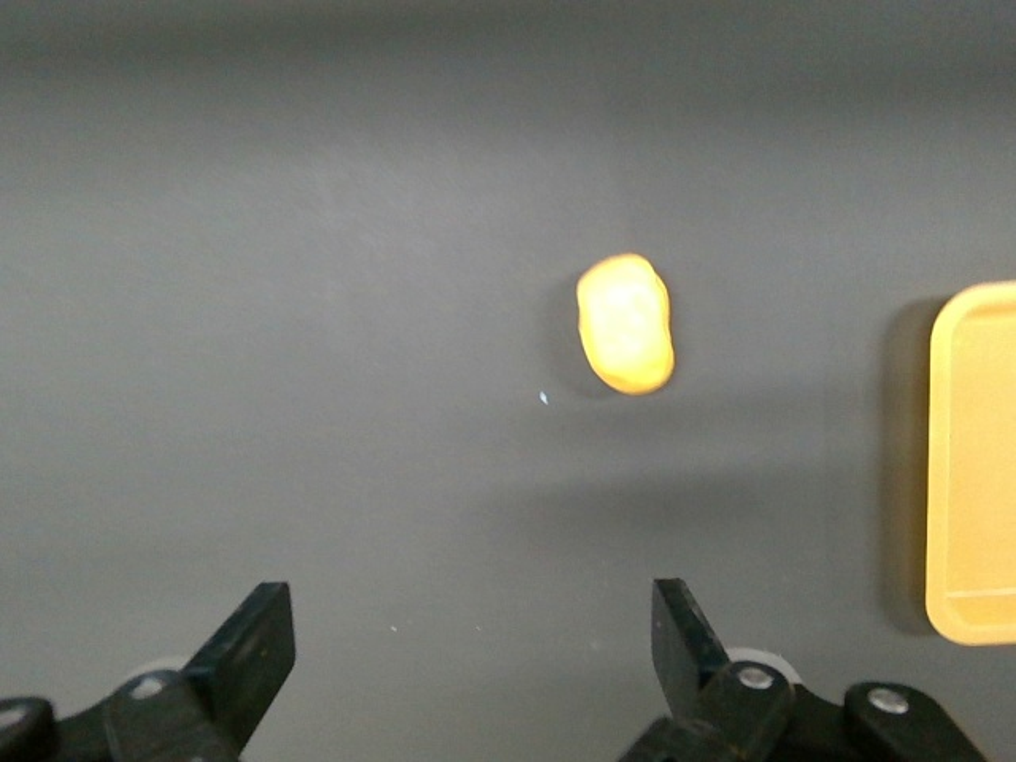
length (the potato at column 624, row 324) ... 0.094 m
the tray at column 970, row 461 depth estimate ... 0.450 m
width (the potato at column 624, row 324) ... 0.061 m
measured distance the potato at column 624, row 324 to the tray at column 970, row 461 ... 0.286 m
